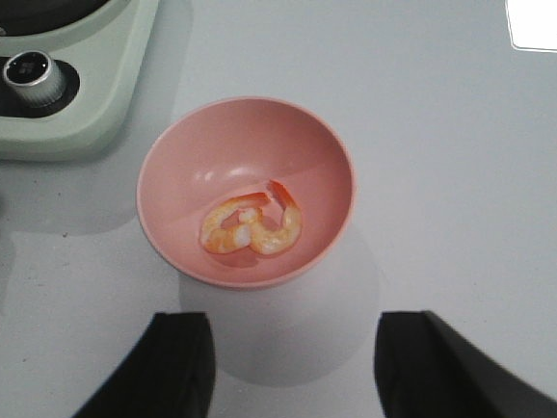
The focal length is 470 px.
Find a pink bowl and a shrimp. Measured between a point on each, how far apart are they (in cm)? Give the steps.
Pink bowl: pixel (219, 154), depth ≈ 33.9 cm
Shrimp: pixel (219, 240), depth ≈ 32.1 cm
Gap in the image plane ≈ 6.1 cm
Depth gap = 33.9 - 32.1 = 1.8 cm
Straight-line distance = √(gap in the image plane² + depth gap²) = √(6.1² + 1.8²) = 6.4 cm
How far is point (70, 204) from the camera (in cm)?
35.6
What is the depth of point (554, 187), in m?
0.358
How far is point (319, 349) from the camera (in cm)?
30.8
